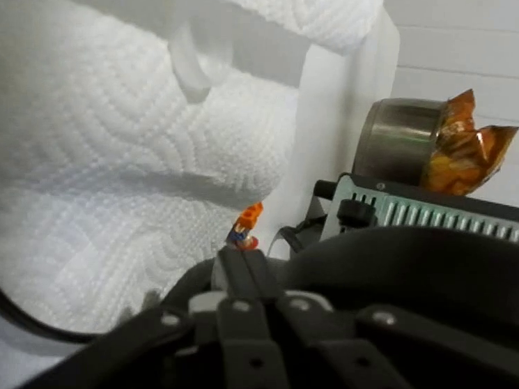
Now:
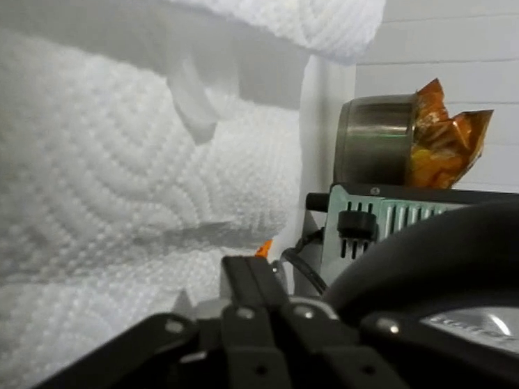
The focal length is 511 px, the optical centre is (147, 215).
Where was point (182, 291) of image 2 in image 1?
[162, 229]
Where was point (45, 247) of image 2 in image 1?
[47, 164]
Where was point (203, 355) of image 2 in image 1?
on the gripper
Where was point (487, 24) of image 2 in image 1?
out of view
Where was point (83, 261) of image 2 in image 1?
[76, 182]
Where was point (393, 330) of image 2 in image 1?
on the gripper
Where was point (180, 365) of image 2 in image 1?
on the gripper
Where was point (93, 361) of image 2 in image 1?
on the gripper
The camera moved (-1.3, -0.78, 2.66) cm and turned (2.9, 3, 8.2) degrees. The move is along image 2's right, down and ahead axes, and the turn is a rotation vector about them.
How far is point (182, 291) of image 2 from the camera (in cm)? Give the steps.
Match in image 1: (162, 229)
Lens distortion: small
With the camera's turn undone = (162, 229) rotated by (-2.9, -3, -8.2) degrees = (139, 254)
Shift in x = 139 − 182 = -43 px
Pixels from centre = 139 − 147 = -8 px
Depth = (focal length × move right − pixels from centre × move ahead) / shift = (511 × (-1.3) − (-8) × 2.66) / (-43) = (-664.3 − (-21.28)) / (-43) = -643.02 / (-43) = 15.0 cm
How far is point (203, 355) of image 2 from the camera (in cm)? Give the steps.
Match in image 1: it moves with the camera, so can't triangulate
Depth by eye ≈ 9.6 cm
